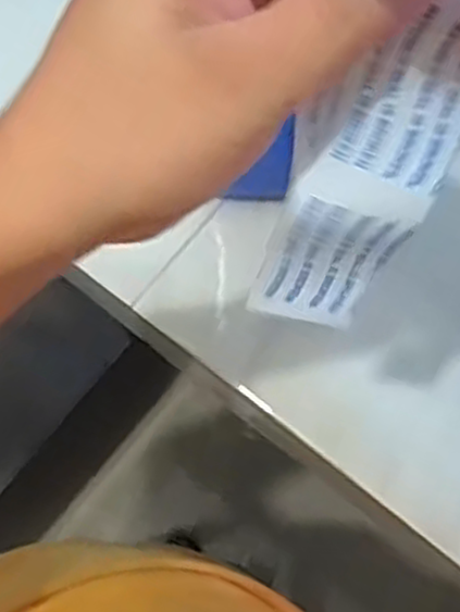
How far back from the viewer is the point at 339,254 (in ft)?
0.893

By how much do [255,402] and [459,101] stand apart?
34.1 cm

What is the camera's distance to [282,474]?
1.333m

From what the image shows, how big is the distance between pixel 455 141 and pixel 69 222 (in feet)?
0.370

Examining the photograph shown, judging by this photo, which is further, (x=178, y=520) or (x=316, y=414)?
(x=178, y=520)

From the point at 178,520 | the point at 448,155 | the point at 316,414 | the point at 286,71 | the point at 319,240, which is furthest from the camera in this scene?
the point at 178,520

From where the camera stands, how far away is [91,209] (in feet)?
0.732

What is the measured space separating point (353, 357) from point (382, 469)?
0.248 ft

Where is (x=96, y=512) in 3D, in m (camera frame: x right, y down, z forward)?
(-0.222, 0.343, 1.366)

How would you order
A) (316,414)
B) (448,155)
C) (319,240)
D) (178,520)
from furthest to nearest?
(178,520) → (316,414) → (319,240) → (448,155)

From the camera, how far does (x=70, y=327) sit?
0.931 metres

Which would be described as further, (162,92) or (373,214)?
(373,214)

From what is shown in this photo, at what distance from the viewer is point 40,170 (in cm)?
21.9

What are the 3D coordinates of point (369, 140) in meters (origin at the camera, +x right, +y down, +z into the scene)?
(0.041, -0.049, 0.240)

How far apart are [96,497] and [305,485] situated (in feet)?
1.146

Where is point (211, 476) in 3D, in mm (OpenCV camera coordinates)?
(-31, 284, 1368)

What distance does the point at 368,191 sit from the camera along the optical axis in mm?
248

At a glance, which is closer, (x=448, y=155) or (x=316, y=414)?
(x=448, y=155)

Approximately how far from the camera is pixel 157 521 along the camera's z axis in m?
1.726

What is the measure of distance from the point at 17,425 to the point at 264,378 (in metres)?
0.492

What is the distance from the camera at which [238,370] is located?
0.546 meters

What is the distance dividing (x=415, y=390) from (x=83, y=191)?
37.8 cm

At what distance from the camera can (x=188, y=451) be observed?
135.6cm
